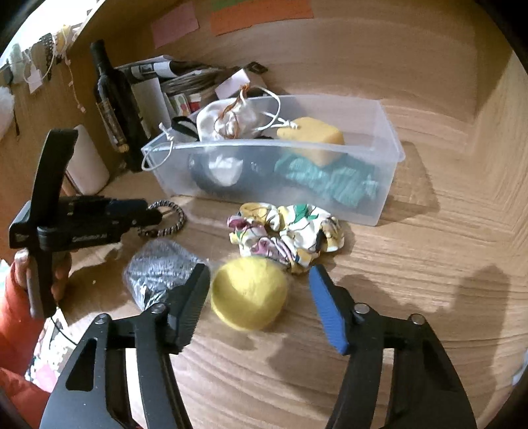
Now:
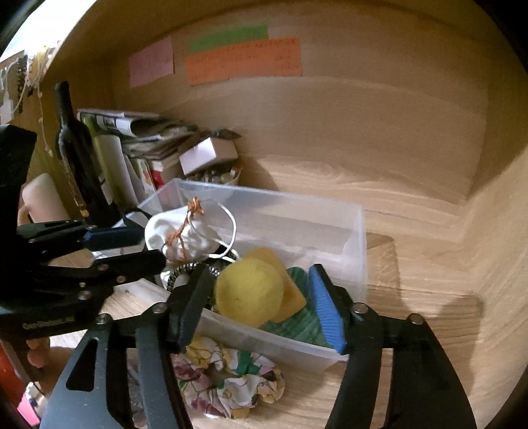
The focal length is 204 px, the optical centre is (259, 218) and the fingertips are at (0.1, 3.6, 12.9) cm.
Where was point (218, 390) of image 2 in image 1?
[280, 232]
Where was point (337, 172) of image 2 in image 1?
[355, 92]
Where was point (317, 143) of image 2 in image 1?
[334, 69]
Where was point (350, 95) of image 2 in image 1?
[356, 30]
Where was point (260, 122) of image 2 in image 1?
[283, 57]
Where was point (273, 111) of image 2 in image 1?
[293, 47]
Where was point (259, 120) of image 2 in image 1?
[282, 55]
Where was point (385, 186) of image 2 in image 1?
[399, 103]
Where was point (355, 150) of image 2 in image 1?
[367, 73]
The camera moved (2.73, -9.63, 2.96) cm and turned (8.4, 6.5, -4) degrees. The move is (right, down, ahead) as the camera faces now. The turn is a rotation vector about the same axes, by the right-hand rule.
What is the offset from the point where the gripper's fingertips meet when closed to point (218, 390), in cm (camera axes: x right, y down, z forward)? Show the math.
Match in image 1: (280, 232)
Lens distortion: too large to triangulate
Depth ~ 11.1 cm
Right of the camera ~ -3.0 cm
Down from the camera ~ 13.0 cm
Offset = (right, down, depth) - fingertips = (-3.0, 13.0, 11.1) - (0.1, 3.6, 12.9) = (-3.1, 9.4, -1.8) cm
Between the fingers? no
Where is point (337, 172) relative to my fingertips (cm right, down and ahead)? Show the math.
Match in image 1: (355, 92)
Lens distortion: too large to triangulate
Depth ~ 30.4 cm
Right of the camera ~ 12.5 cm
Down from the camera ~ -7.4 cm
Offset = (right, down, depth) - fingertips = (12.5, -7.4, 30.4) - (0.1, 3.6, 12.9) = (12.4, -11.0, 17.5) cm
Between the fingers? no
